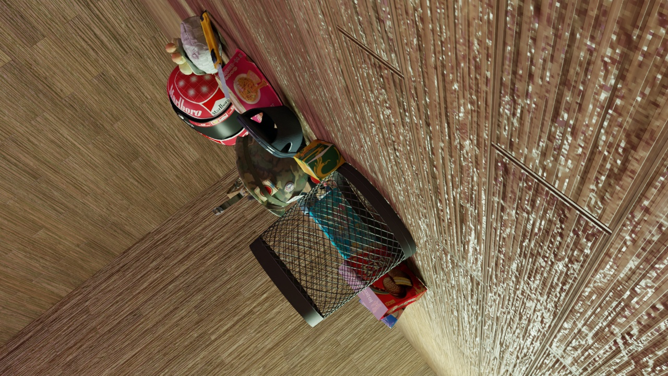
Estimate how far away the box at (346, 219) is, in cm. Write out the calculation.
Opposite edges: (320, 197), (362, 251)
Physical size: about 16.6 cm
Size in pixels = sqrt((362 - 320)^2 + (251 - 197)^2) = 68 px
Focal length: about 480 px
Distance from the camera = focal length * physical size / size in pixels = 480 * 16.6 / 68 = 117.2 cm
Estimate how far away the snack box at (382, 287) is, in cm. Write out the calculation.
Opposite edges: (358, 253), (402, 309)
Physical size: about 15.2 cm
Size in pixels = sqrt((402 - 358)^2 + (309 - 253)^2) = 71 px
Distance from the camera = focal length * physical size / size in pixels = 480 * 15.2 / 71 = 102.8 cm
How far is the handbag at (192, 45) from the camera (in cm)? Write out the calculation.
Opposite edges: (184, 19), (202, 74)
Physical size: about 13.9 cm
Size in pixels = sqrt((202 - 184)^2 + (74 - 19)^2) = 58 px
Distance from the camera = focal length * physical size / size in pixels = 480 * 13.9 / 58 = 115.0 cm
